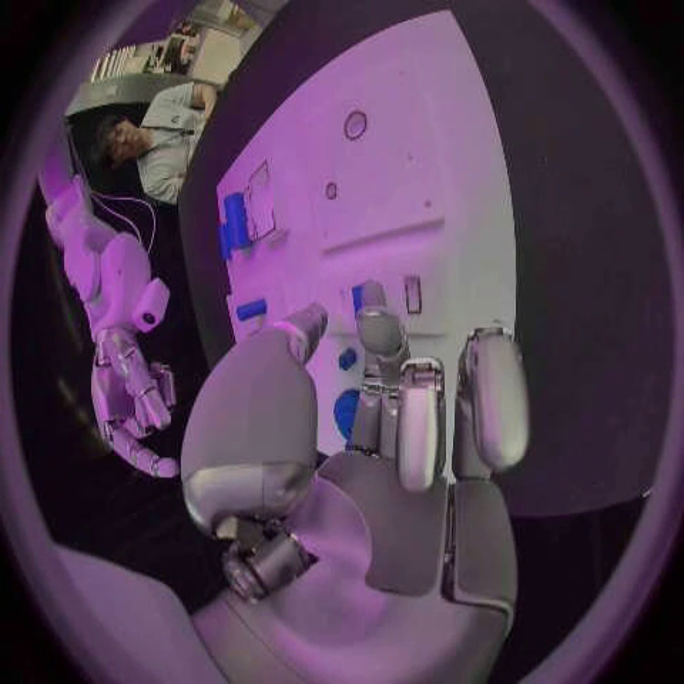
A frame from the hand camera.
camera to point (438,335) distance pls
Measure in cm.
14.6 centimeters.
Which one is farther, camera-wise: point (305,235) or point (224,267)?
Point (224,267).
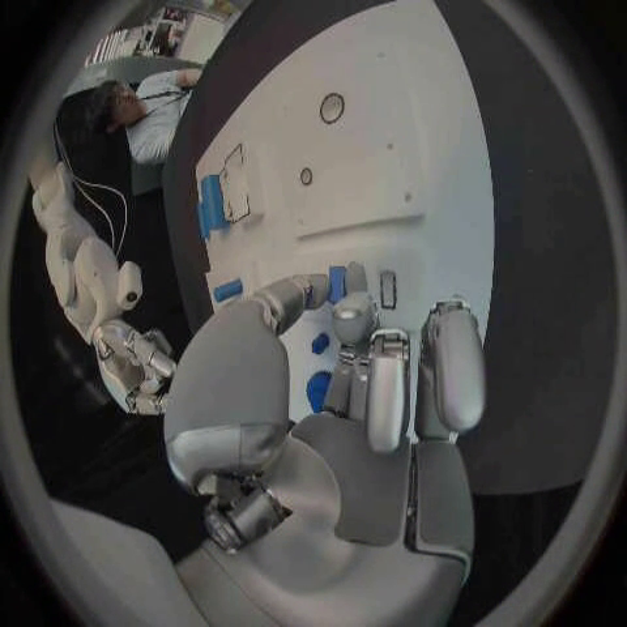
camera to point (325,201) distance pls
Measure in cm.
13.2 centimeters.
Which one is farther, camera-wise: point (395,127) or point (265,242)?
Point (265,242).
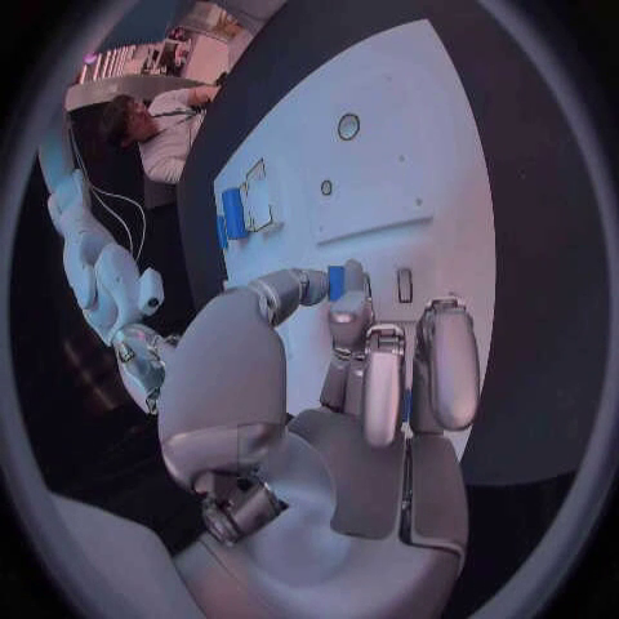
camera to point (320,339) distance pls
Measure in cm.
21.3 centimeters.
Which one is farther, camera-wise: point (295,369) or point (366,121)?
Point (295,369).
